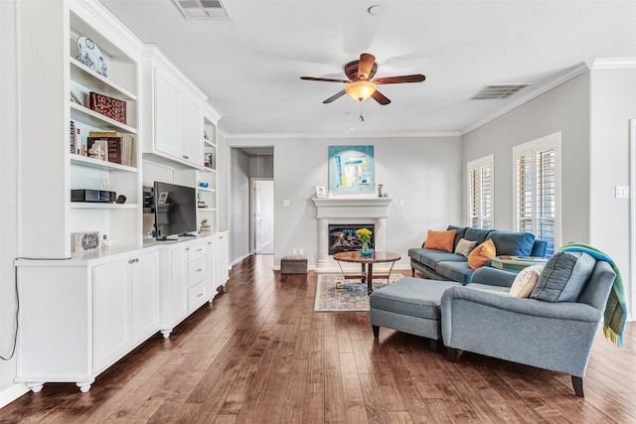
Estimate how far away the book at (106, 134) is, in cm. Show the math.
Edges: (89, 133), (119, 133)
Real size: about 25.6 cm
Size in pixels = 119 - 89 = 30 px
Focal length: about 330 px
Depth = focal length * real size / size in pixels = 330 * 25.6 / 30 = 281.6 cm
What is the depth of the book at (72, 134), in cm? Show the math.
Edges: (72, 120), (73, 153)
Real size: about 23.2 cm
Size in pixels = sqrt((73 - 72)^2 + (153 - 120)^2) = 33 px
Depth = focal length * real size / size in pixels = 330 * 23.2 / 33 = 232.0 cm
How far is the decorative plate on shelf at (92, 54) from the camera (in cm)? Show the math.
Edges: (78, 36), (107, 77)
Real size: about 38.3 cm
Size in pixels = sqrt((107 - 78)^2 + (77 - 36)^2) = 50 px
Depth = focal length * real size / size in pixels = 330 * 38.3 / 50 = 252.8 cm
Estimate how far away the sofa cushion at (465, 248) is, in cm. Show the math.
Edges: (457, 242), (474, 248)
Real size: about 25.7 cm
Size in pixels = sqrt((474 - 457)^2 + (248 - 242)^2) = 18 px
Depth = focal length * real size / size in pixels = 330 * 25.7 / 18 = 471.2 cm
